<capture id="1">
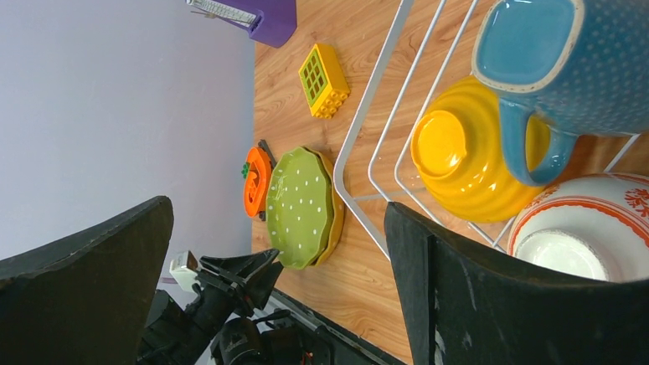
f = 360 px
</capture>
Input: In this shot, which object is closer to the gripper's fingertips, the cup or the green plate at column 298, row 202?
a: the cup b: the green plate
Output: a: the cup
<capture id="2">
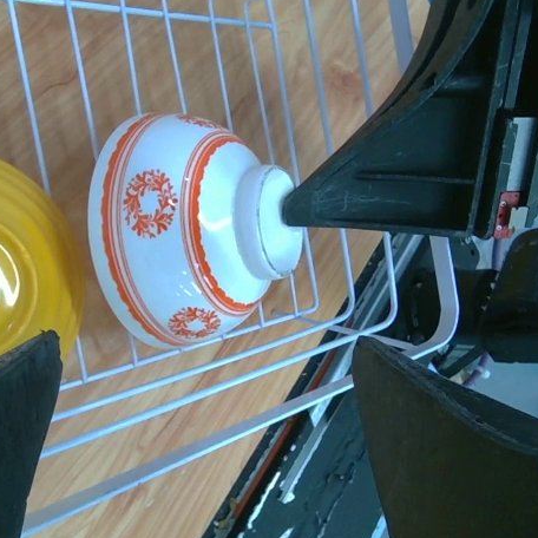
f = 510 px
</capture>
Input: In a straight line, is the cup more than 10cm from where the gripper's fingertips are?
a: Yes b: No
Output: b: No
